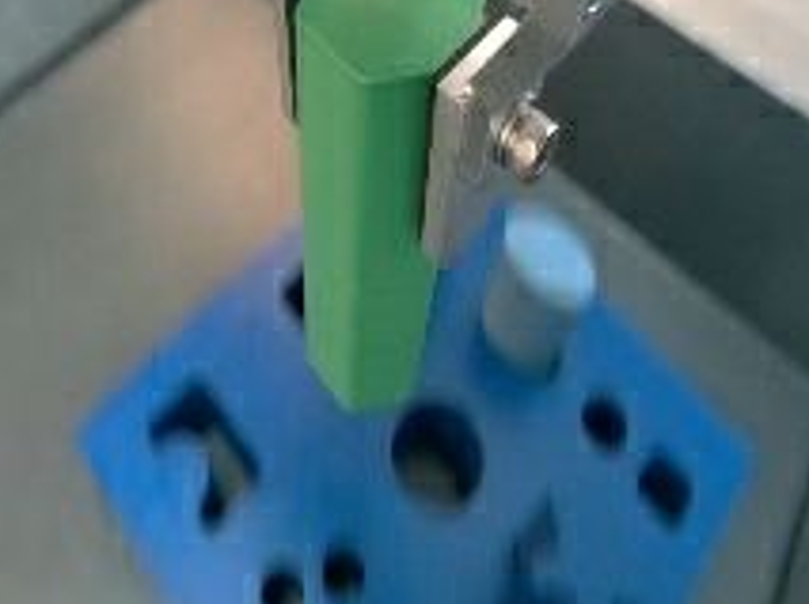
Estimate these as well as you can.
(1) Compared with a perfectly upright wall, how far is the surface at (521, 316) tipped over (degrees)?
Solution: 3°.
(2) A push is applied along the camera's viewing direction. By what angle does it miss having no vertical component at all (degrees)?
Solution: 60°.
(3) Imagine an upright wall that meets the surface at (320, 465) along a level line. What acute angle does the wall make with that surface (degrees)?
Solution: 90°.
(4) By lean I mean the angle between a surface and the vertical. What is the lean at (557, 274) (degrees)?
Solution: 89°.
